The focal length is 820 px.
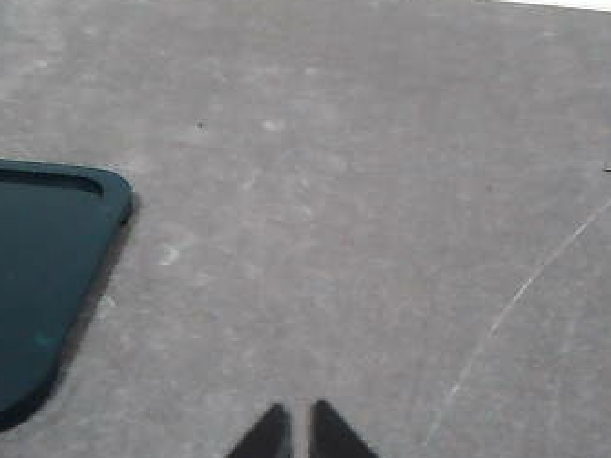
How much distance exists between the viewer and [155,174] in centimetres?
40.7

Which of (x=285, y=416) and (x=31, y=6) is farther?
(x=31, y=6)

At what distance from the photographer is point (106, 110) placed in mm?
460

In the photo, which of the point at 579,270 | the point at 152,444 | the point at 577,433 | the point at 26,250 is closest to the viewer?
the point at 152,444

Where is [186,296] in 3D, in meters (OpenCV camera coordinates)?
(-0.048, 0.027, 0.328)

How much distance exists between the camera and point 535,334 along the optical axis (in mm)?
329

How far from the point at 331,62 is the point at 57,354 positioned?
0.32 m

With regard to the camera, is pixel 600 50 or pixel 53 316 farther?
pixel 600 50

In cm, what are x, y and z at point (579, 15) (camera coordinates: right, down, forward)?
(22.2, -17.4, 67.4)

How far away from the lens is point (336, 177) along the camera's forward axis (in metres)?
0.42

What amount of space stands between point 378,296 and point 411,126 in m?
0.17

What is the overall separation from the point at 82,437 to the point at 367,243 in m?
0.16

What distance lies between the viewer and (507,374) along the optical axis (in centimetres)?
30.8

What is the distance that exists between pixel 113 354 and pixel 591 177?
277 millimetres

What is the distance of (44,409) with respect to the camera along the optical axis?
27.2cm

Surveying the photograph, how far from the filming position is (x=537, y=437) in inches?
11.13

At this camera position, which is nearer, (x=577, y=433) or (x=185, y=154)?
(x=577, y=433)

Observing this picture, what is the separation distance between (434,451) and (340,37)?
382 millimetres

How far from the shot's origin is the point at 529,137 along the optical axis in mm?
478

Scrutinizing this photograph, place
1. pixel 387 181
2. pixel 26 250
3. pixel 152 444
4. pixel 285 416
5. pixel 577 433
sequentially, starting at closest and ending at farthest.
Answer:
1. pixel 285 416
2. pixel 152 444
3. pixel 577 433
4. pixel 26 250
5. pixel 387 181

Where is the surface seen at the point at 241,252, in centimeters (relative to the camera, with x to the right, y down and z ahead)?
(-2.8, 1.0, 35.7)

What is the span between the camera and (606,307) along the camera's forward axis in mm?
349

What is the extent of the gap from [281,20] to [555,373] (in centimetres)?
37.7
